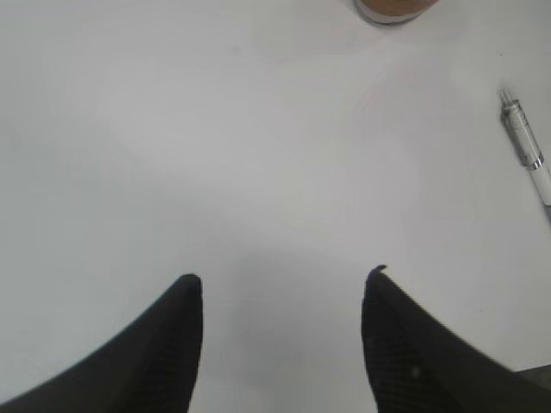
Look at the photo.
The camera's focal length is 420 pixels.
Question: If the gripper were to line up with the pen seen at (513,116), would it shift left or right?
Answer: I'm going with right.

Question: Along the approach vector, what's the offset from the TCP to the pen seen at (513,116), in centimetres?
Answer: Approx. 21.3 cm.

